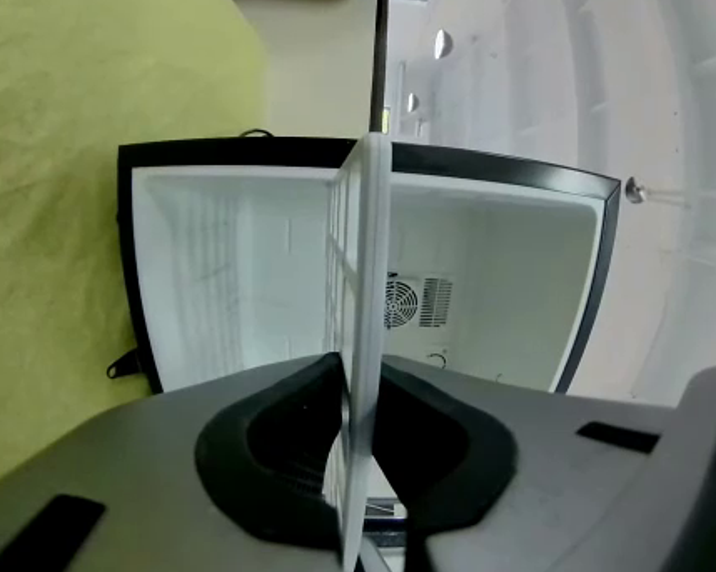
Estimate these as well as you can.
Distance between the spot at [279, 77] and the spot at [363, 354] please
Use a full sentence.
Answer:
Between the spot at [279, 77] and the spot at [363, 354], the distance is 24.1 in.
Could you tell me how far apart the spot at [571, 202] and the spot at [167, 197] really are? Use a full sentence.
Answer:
The distance separating the spot at [571, 202] and the spot at [167, 197] is roughly 14.4 in.
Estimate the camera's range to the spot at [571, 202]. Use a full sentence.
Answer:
Looking through the camera, the spot at [571, 202] is about 6.5 in away.
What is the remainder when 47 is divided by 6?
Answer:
The remainder is 5.
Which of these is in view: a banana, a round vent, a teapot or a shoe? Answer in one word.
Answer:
Vent
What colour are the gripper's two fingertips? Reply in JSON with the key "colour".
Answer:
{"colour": "black"}
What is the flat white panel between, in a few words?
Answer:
Between the gripper's fingers
